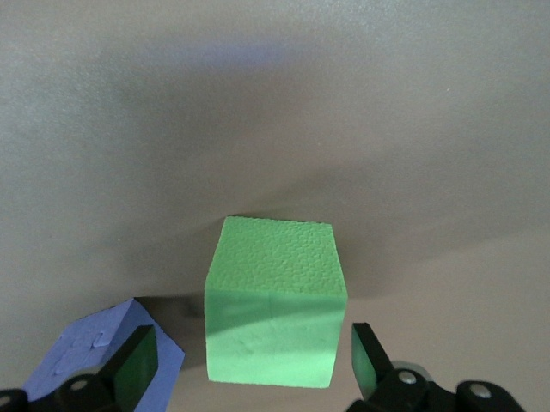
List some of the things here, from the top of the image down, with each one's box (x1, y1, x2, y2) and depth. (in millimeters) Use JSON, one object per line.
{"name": "green foam block", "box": [205, 216, 347, 388], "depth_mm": 137}
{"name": "blue foam block", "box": [23, 299, 185, 412], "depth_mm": 196}

